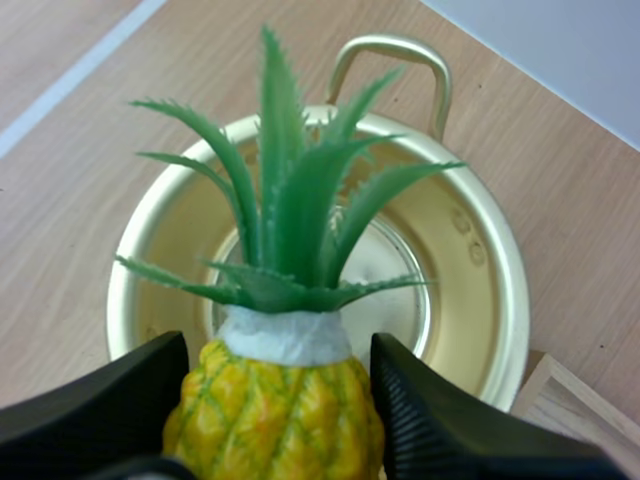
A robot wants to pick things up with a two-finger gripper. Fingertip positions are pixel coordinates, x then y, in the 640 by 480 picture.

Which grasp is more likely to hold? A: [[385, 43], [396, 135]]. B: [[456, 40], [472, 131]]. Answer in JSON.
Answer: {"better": "A", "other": "misses"}

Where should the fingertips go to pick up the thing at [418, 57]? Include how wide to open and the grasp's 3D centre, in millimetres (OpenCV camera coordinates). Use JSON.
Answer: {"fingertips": [[385, 115], [386, 62]], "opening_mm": 28, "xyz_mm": [30, -74, 183]}

